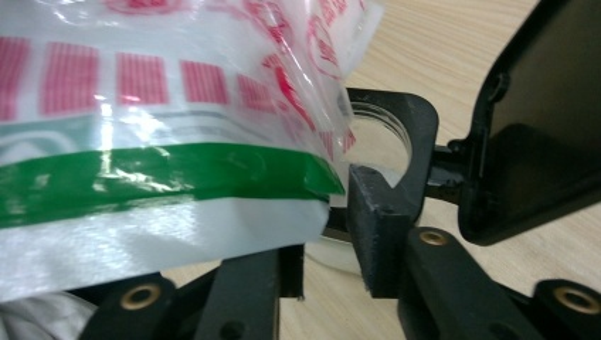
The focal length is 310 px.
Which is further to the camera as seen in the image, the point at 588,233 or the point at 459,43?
the point at 459,43

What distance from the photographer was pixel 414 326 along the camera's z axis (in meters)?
0.068

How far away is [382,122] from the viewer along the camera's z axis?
0.152m

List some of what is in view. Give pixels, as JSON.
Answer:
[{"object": "small clear glass jar", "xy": [376, 133]}]

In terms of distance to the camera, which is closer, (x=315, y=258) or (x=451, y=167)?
(x=451, y=167)

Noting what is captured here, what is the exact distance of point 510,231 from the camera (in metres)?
0.074

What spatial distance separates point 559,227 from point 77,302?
38.2 centimetres

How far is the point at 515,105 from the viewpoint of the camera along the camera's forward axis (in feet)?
0.322

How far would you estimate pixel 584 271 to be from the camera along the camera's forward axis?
0.162 metres

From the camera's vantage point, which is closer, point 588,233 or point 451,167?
point 451,167

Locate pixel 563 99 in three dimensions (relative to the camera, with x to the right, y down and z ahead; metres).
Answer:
(0.064, -0.017, 0.074)

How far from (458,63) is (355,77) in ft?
0.280

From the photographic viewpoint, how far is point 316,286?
19.0 cm

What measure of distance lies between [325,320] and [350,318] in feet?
0.049

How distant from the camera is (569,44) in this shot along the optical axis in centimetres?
7.9

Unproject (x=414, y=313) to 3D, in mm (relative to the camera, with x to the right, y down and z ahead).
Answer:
(26, 32, 69)

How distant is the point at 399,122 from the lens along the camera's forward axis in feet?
0.461
